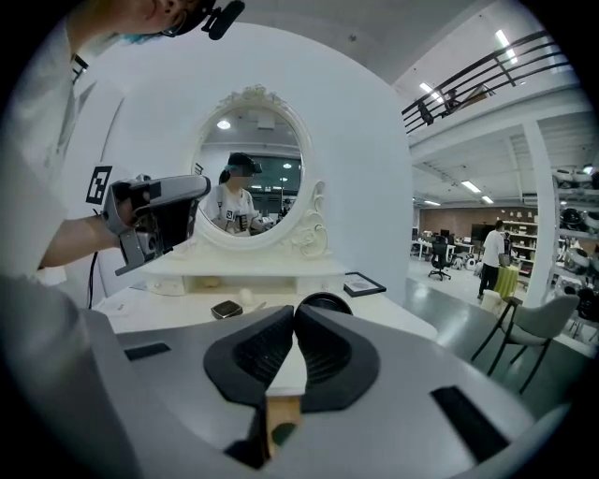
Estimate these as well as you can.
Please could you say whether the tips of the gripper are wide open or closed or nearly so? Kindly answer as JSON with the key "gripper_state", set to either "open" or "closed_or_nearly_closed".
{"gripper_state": "closed_or_nearly_closed"}

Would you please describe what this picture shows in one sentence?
A gripper with black fingers faces a white dressing table with an ornate oval mirror, in which a person in a cap is reflected, while an open workspace with shelves, chairs and another person is visible to the right.

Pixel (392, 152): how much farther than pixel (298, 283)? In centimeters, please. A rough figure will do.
18

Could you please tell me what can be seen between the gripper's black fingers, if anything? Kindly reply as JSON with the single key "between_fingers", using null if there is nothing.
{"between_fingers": "a pale, pointed shape with a tan lower part"}

